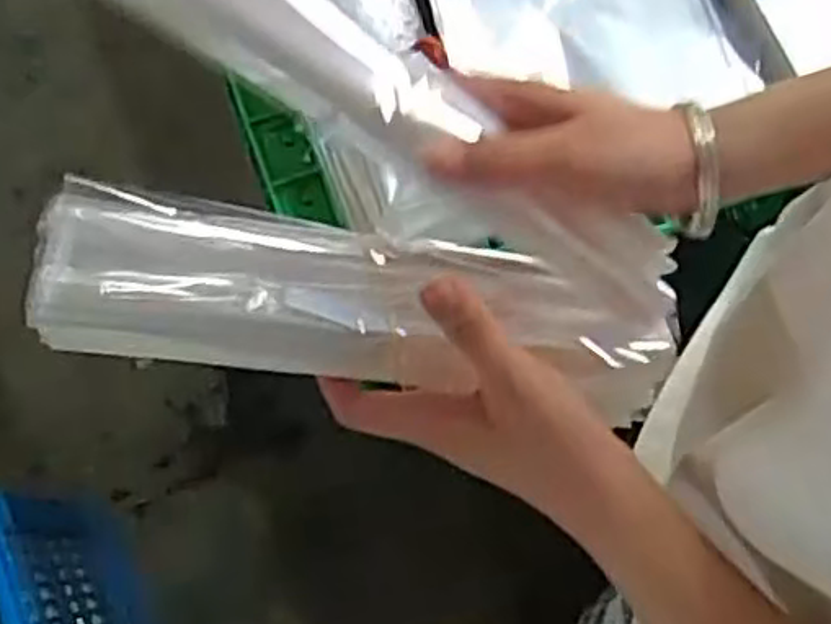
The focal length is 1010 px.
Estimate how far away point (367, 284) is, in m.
0.412
